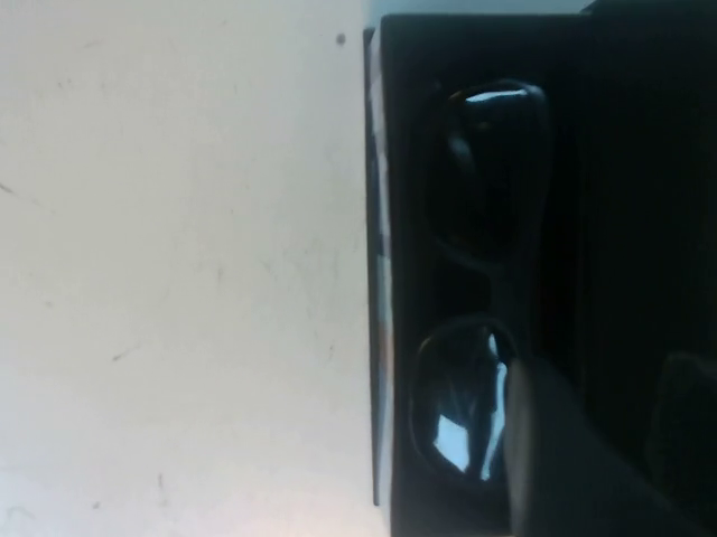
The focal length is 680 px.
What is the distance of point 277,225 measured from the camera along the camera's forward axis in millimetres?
239

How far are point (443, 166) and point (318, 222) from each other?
0.050m

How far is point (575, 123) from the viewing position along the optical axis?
217 millimetres

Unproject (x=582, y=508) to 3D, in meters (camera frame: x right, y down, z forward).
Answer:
(0.024, 0.024, 0.073)

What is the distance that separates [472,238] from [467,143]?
0.030 metres

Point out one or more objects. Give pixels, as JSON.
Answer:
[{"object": "glasses", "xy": [462, 401]}]

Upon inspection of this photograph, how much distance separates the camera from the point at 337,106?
0.236 metres

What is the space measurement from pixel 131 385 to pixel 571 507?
7.76 inches

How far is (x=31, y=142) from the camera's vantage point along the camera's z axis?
23.0 centimetres

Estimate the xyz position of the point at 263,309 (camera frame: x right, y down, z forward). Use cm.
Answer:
(-3.3, 0.9, 24.2)

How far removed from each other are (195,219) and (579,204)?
129mm

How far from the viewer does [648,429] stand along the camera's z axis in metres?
0.222

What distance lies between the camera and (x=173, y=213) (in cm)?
23.6

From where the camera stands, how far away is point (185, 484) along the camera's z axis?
0.246 metres

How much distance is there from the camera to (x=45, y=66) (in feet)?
0.752
